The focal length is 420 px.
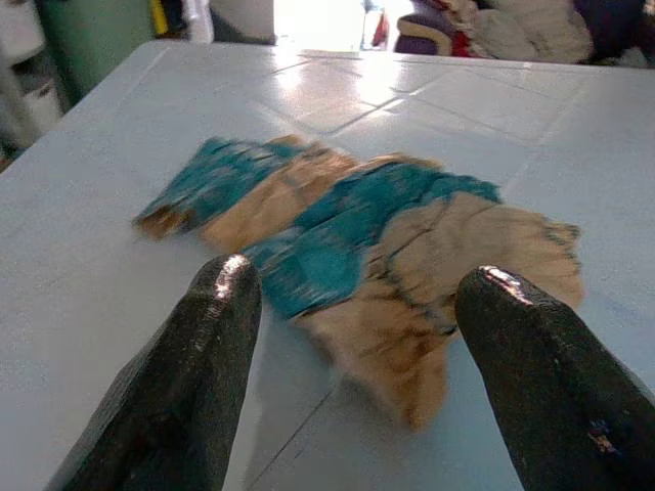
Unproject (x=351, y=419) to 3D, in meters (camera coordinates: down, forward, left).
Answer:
(0.056, 0.133, -0.007)

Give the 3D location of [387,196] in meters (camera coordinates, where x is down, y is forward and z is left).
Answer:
(-0.019, 0.164, -0.023)

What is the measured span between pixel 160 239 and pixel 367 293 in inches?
4.41

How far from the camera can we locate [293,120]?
320mm

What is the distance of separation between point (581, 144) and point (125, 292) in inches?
13.36

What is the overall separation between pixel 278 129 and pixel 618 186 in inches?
9.36

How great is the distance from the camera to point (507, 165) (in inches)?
11.40

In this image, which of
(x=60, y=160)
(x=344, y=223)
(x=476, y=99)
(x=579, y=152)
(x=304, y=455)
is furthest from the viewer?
(x=476, y=99)

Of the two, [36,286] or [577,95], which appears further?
[577,95]

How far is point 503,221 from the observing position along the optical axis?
17.1 cm

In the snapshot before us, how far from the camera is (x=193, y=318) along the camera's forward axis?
0.236 ft

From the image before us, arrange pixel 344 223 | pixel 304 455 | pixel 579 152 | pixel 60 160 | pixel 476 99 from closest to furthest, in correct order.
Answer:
1. pixel 304 455
2. pixel 344 223
3. pixel 60 160
4. pixel 579 152
5. pixel 476 99

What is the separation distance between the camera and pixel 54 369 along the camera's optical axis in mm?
142

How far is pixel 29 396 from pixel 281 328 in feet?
0.278

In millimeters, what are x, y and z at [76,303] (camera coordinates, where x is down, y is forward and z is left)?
(23, 165, 100)

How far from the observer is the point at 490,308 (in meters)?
0.089

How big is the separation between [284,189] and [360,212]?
5.0cm

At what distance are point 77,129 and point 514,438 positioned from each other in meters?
0.314

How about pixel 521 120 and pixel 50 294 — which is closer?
pixel 50 294

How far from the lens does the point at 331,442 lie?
0.419 ft

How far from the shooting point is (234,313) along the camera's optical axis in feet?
0.260

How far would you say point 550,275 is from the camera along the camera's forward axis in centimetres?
16.4

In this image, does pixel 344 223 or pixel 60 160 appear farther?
pixel 60 160
